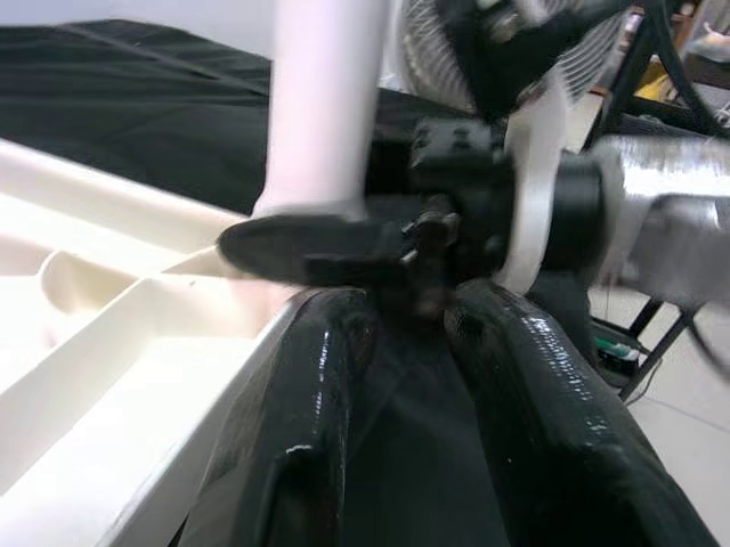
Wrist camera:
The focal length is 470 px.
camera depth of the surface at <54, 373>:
0.137 metres
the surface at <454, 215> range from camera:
0.139 metres
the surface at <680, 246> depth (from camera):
0.138 metres
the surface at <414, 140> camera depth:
0.157 metres
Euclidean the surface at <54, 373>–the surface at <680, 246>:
0.195 metres
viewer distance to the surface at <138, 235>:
0.193 metres
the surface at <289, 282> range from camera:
0.149 metres
